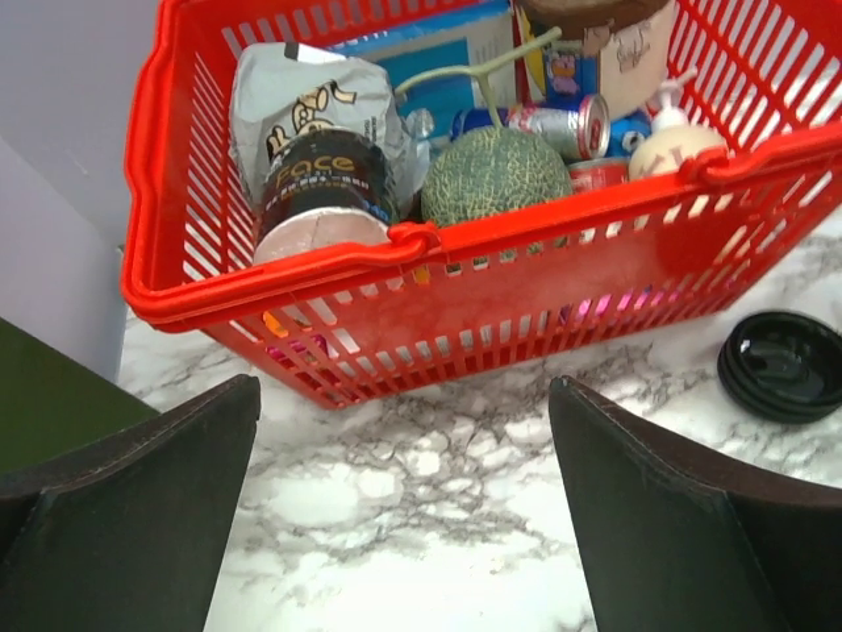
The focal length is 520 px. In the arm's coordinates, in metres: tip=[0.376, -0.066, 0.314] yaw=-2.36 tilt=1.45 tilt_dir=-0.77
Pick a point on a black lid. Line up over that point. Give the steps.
Black lid: pixel (779, 368)
Where the gripper would land: (468, 554)
Error right in the image ≈ 0.253 m
Error up in the image ≈ 0.125 m
Image right, in the arm's axes = (cos(yaw), sin(yaw)) = (cos(-2.36), sin(-2.36)) = (-0.710, -0.704)
Image up, in the arm's axes = (-sin(yaw), cos(yaw)) = (0.704, -0.710)
Move = error right × image right + error up × image up = 0.253 × (-0.710, -0.704) + 0.125 × (0.704, -0.710) = (-0.092, -0.267) m
Target = tip + move = (0.376, -0.066) + (-0.092, -0.267) = (0.284, -0.333) m
Distance to move = √((-0.092)² + (-0.267)²) = 0.282 m
Lined up already (within 0.02 m)? 0.282 ≥ 0.02, so no
